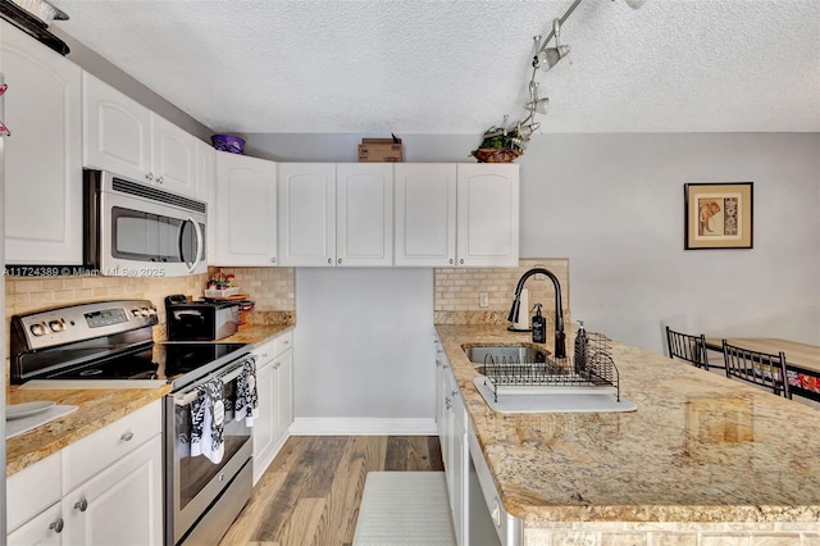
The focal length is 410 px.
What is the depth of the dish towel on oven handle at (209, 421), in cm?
182.4
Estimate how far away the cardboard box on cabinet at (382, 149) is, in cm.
311.7
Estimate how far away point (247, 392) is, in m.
2.252
